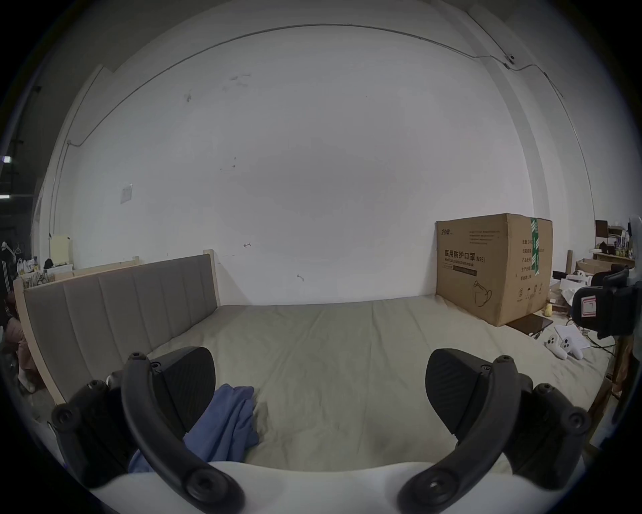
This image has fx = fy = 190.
Looking through the camera, the point at (391, 220) is about 112.5 cm away.
The actual distance between the point at (261, 135) and the point at (266, 105) is close to 27.3 cm.
Looking at the point at (261, 135) and the point at (239, 342), the one further back is the point at (261, 135).
The range from the camera to the point at (197, 238) is 115.6 cm.
The estimated distance from the point at (228, 103) to the point at (239, 342) is 164.3 cm.
As far as I can tell, the point at (266, 105) is 105.4 cm from the camera.
The image puts the point at (228, 103) at a depth of 105.2 cm.
The distance between the lens and the point at (431, 142) is 104.1 cm.
